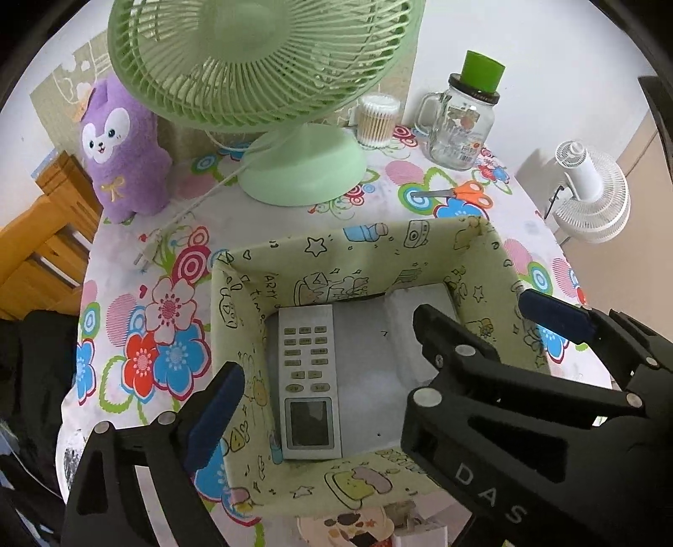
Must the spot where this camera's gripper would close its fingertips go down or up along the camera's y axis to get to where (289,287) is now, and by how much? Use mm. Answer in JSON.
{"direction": "up", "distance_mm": 39}

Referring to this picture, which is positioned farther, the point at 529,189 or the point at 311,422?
the point at 529,189

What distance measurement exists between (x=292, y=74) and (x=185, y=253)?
0.722ft

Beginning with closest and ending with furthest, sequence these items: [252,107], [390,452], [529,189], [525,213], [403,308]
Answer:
1. [252,107]
2. [390,452]
3. [403,308]
4. [525,213]
5. [529,189]

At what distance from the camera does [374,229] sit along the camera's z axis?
0.153 meters

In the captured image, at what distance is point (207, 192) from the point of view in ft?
0.963

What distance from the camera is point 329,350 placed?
189 millimetres

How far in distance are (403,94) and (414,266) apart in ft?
1.132

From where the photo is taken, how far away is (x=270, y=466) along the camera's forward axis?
13.3 centimetres

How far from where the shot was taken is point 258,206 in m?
0.283

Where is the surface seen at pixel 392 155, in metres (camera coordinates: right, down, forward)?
(0.077, -0.200, 0.332)

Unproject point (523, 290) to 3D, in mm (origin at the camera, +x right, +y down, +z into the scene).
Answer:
(123, -2, 141)

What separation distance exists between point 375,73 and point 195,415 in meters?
0.230

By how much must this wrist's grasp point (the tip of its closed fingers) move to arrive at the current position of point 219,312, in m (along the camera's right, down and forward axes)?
(-0.065, -0.025, 0.000)

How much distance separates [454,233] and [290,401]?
0.168 meters

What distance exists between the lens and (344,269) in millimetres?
175

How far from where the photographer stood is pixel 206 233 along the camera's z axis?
266 millimetres

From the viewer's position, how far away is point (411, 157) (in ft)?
1.094

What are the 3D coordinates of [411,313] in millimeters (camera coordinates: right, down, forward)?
(56, 15, 195)

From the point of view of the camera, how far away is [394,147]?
343mm

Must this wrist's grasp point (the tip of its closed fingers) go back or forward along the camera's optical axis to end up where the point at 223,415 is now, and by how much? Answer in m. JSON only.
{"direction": "back", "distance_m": 0.044}

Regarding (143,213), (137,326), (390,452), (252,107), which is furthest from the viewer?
(143,213)

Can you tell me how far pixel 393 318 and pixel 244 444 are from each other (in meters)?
0.140

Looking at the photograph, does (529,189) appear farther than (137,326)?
Yes

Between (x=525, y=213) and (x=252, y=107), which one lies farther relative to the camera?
(x=525, y=213)

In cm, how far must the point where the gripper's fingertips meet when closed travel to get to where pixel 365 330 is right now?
9.3

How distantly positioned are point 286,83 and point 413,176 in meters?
0.236
